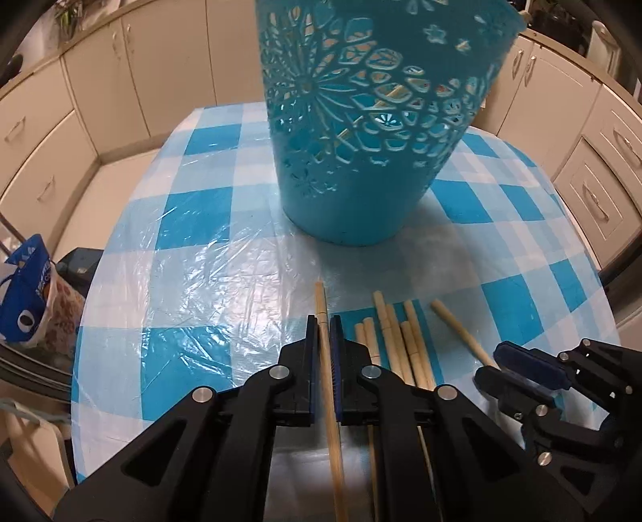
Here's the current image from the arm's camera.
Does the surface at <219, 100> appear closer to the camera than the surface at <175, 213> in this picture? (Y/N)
N
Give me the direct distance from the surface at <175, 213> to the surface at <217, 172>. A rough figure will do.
Approximately 53 mm
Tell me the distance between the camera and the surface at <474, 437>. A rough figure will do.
Approximately 47 mm
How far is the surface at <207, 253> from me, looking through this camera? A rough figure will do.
Approximately 149 mm
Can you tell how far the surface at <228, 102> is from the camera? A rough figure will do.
Approximately 869 mm
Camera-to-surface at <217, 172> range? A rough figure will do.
Approximately 192 mm
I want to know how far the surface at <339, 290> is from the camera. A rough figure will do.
Approximately 145 mm
